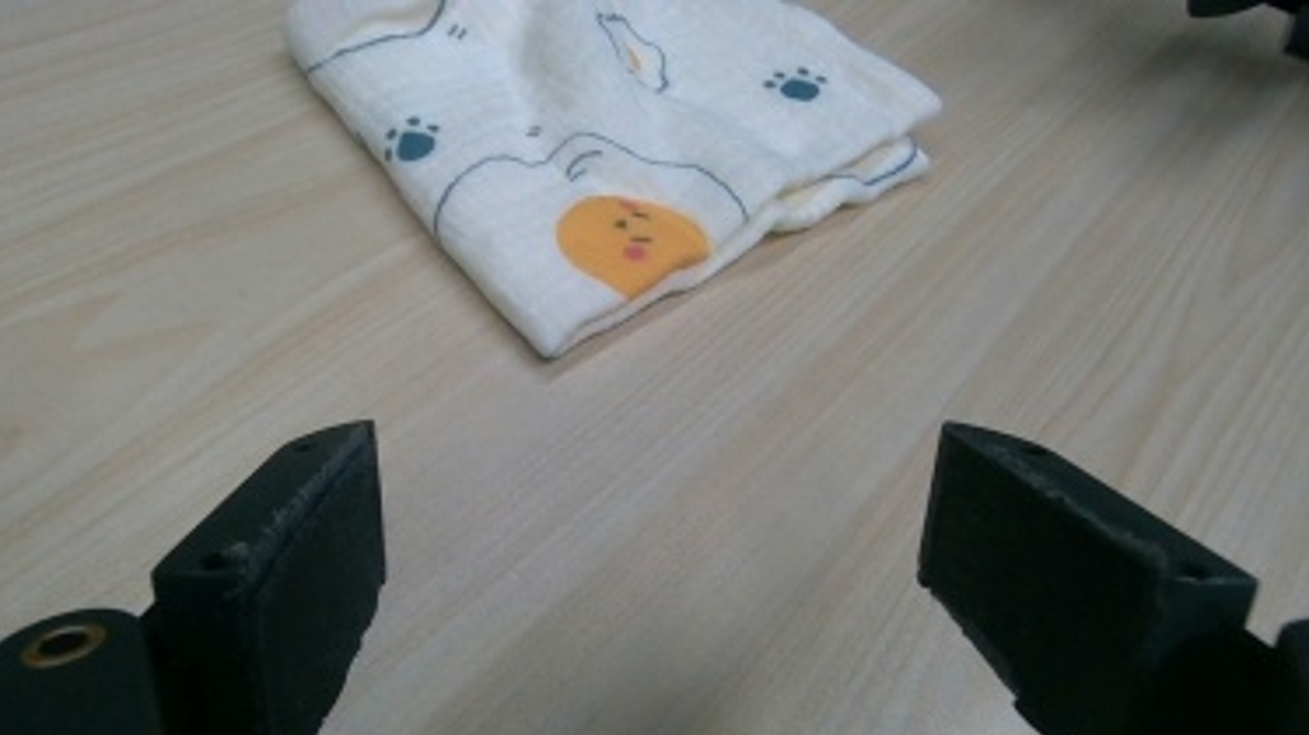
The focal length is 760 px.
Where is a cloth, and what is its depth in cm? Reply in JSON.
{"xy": [617, 120], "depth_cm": 20.4}
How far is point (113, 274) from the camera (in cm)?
17.5
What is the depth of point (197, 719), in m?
0.067
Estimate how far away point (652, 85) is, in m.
0.224
